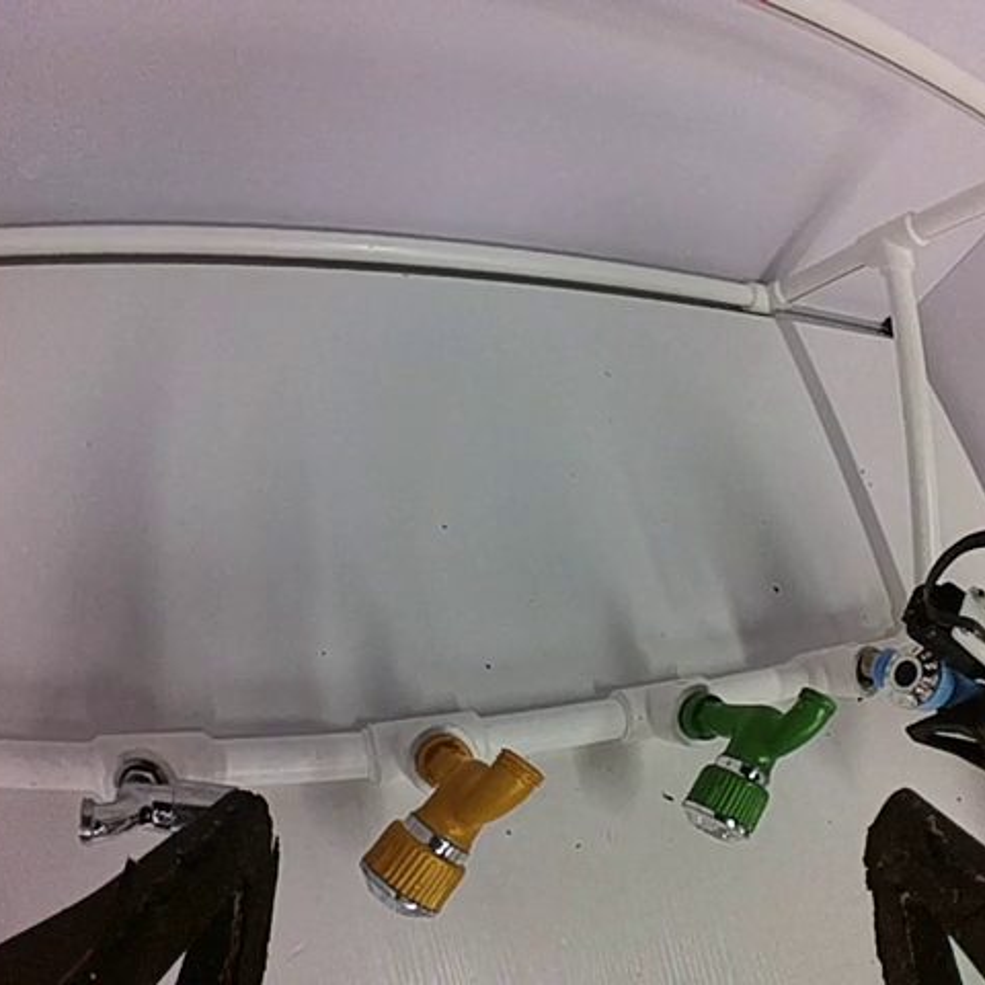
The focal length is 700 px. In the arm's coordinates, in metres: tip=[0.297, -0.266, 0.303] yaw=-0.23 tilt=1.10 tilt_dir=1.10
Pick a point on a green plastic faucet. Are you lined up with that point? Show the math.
Green plastic faucet: at (725, 805)
Going straight down, the gripper lands at: (377, 865)
Gap right in the picture ≈ 0.157 m
Gap up in the picture ≈ 0.033 m
Picture right, in the arm's axes = (cos(yaw), sin(yaw)) = (cos(-0.23), sin(-0.23)) = (0.974, -0.228)
Picture up, in the arm's axes = (-sin(yaw), cos(yaw)) = (0.228, 0.974)
Move = gap right * picture right + gap up * picture up = 0.157 * (0.974, -0.228) + 0.033 * (0.228, 0.974) = (0.160, -0.004) m
Goal = tip + move = (0.297, -0.266) + (0.160, -0.004) = (0.457, -0.270) m
Length of the move = sqrt(0.160^2 + (-0.004)^2) = 0.160 m
Lined up (within 0.02 m)? 0.160 >= 0.02, so no
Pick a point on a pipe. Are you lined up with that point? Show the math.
Pipe: at (374, 754)
Going straight down, the gripper lands at: (377, 865)
Gap right in the picture ≈ 0.006 m
Gap up in the picture ≈ 0.061 m
Picture right, in the arm's axes = (cos(yaw), sin(yaw)) = (cos(-0.23), sin(-0.23)) = (0.974, -0.228)
Picture up, in the arm's axes = (-sin(yaw), cos(yaw)) = (0.228, 0.974)
Move = gap right * picture right + gap up * picture up = 0.006 * (0.974, -0.228) + 0.061 * (0.228, 0.974) = (0.020, 0.058) m
Goal = tip + move = (0.297, -0.266) + (0.020, 0.058) = (0.317, -0.208) m
Length of the move = sqrt(0.020^2 + 0.058^2) = 0.061 m
Lined up (within 0.02 m)? 0.061 >= 0.02, so no
